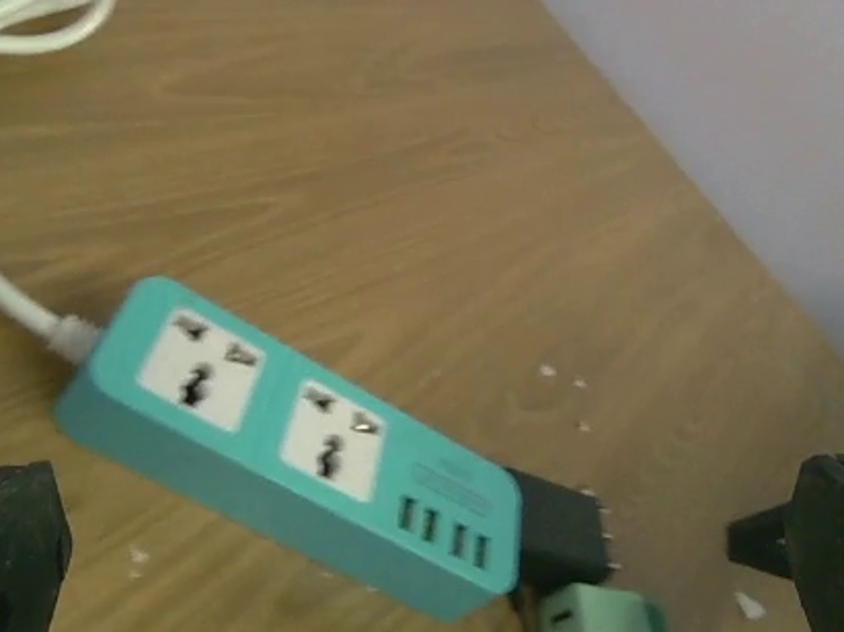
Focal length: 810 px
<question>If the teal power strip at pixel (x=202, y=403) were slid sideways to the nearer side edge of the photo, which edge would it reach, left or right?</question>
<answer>left</answer>
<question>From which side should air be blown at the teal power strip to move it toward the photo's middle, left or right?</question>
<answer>left</answer>
